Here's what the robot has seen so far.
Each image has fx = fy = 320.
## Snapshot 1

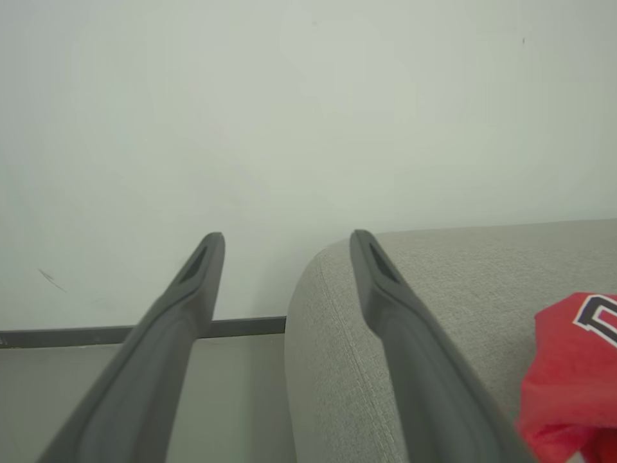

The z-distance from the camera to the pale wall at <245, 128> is 22 inches.
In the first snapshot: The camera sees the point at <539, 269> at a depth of 14 inches.
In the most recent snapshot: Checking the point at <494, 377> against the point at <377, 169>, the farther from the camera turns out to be the point at <377, 169>.
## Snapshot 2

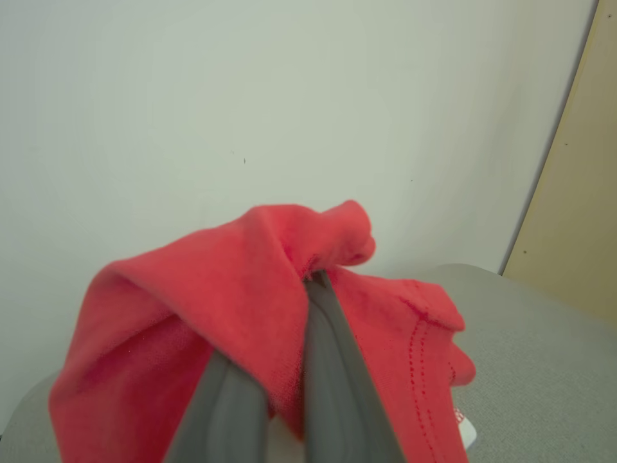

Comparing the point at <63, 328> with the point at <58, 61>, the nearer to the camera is the point at <58, 61>.
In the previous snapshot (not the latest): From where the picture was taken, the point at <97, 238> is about 23 inches away.
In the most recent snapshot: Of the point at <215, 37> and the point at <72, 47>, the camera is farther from the point at <215, 37>.
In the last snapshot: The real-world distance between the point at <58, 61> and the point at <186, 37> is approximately 7 inches.
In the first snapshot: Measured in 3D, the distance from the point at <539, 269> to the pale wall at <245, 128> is 18 inches.
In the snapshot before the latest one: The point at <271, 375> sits 26 inches from the camera.
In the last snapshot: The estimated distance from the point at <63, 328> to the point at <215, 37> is 23 inches.
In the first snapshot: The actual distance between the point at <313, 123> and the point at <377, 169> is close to 6 inches.
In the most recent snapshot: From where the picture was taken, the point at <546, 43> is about 37 inches away.
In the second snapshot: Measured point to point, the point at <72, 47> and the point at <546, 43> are 44 inches apart.
